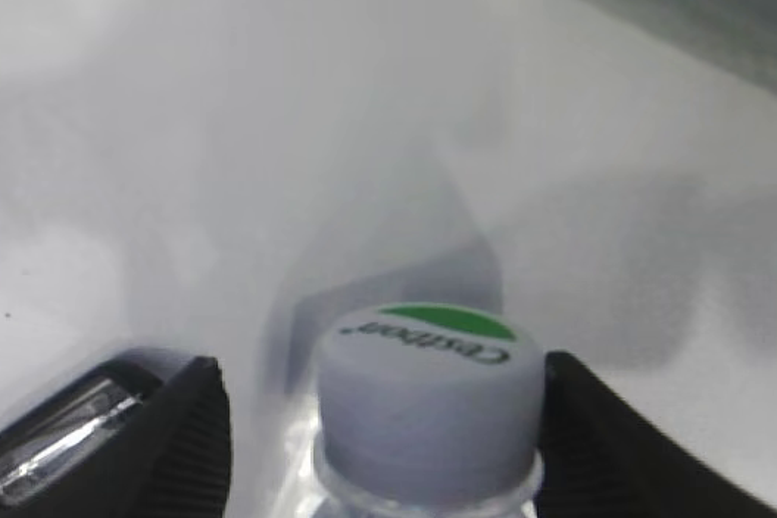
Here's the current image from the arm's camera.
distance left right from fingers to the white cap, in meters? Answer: Right: 0.007 m.
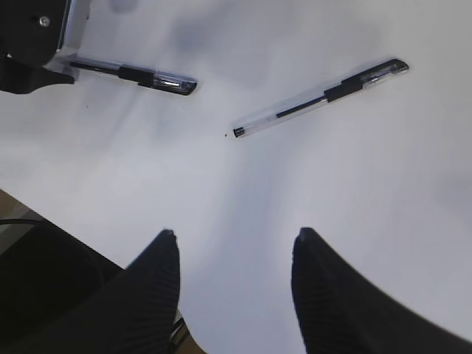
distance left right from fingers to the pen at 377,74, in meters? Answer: Right: 0.121 m.
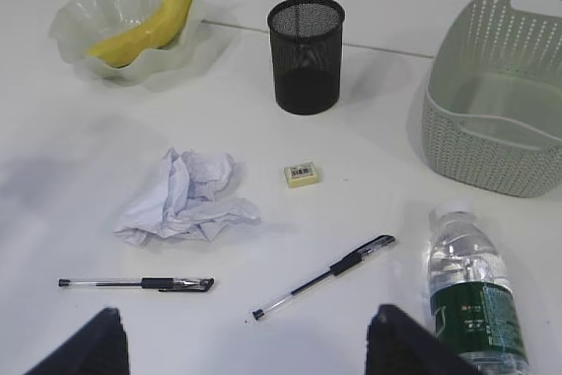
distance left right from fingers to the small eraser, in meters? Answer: Right: 0.066 m.
